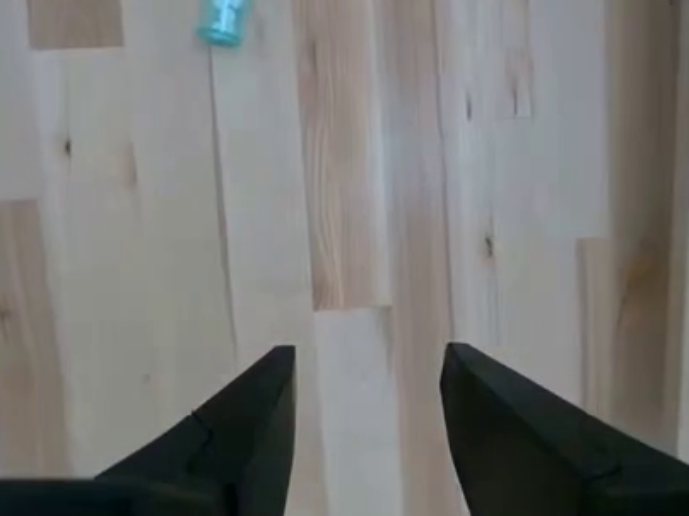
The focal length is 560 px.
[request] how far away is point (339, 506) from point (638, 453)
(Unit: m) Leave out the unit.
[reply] 0.283
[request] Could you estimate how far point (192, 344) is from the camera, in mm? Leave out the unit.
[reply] 297
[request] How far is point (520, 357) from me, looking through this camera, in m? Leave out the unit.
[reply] 0.327
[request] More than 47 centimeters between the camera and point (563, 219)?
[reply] No
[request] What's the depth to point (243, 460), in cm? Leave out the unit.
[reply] 6.1
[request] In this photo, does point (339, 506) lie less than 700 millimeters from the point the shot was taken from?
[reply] Yes
